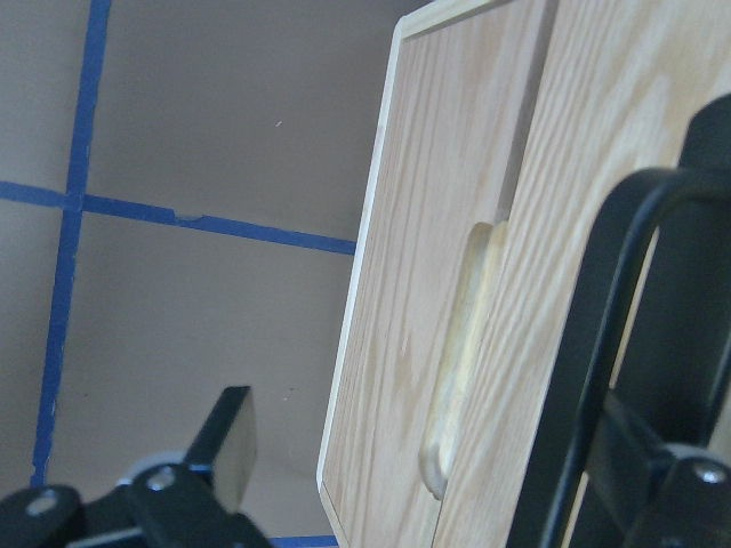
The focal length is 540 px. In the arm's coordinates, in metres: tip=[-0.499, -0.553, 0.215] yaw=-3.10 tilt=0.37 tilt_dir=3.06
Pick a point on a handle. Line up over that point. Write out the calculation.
Handle: at (481, 263)
Where the gripper would land: (282, 257)
Gap right in the image ≈ 0.057 m
Gap up in the image ≈ 0.025 m
Image right, in the arm's axes = (cos(yaw), sin(yaw)) = (cos(-3.10), sin(-3.10)) = (-0.999, -0.042)
Image up, in the arm's axes = (-sin(yaw), cos(yaw)) = (0.042, -0.999)
Move = gap right × image right + gap up × image up = 0.057 × (-0.999, -0.042) + 0.025 × (0.042, -0.999) = (-0.056, -0.027) m
Goal = tip + move = (-0.499, -0.553) + (-0.056, -0.027) = (-0.555, -0.580) m
Length of the move = √((-0.056)² + (-0.027)²) = 0.062 m
Lined up before moving (within 0.02 m)? 0.062 ≥ 0.02, so no
